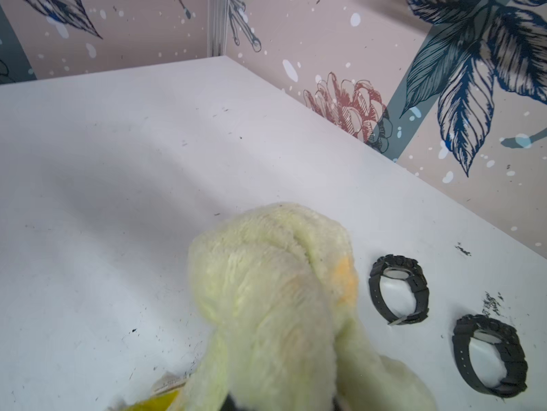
depth of point (x=341, y=103)
Answer in inches.
23.6

Does the camera see point (x=485, y=386) at a greater distance than point (x=264, y=80)?
No

Camera distance of point (x=50, y=180) (inches)?
12.3

Verify: point (x=99, y=65) has smaller depth from the camera than point (x=489, y=155).
No

